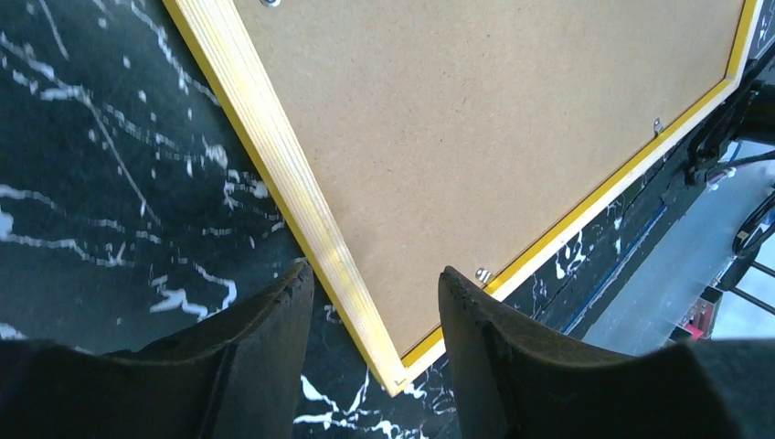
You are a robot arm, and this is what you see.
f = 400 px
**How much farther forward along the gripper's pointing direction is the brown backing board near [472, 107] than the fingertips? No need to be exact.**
4 inches

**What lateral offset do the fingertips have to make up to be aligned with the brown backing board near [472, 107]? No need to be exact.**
2 inches to the right

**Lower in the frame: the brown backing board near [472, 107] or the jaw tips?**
the jaw tips

